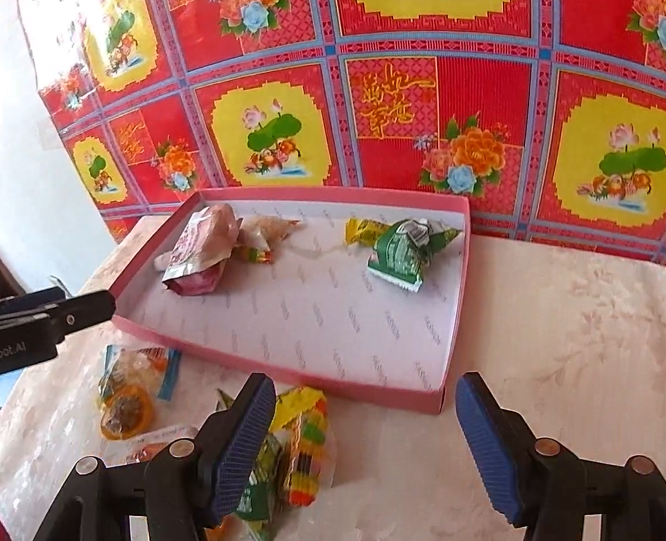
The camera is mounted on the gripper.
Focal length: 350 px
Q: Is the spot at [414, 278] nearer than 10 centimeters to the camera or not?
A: no
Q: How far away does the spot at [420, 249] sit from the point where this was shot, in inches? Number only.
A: 9.0
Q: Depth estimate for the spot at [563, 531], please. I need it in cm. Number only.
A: 4.0
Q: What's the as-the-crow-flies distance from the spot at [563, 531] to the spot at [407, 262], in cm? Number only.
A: 18.8
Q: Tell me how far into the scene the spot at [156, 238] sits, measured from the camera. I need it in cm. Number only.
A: 31.2
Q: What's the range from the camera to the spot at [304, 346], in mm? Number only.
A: 224
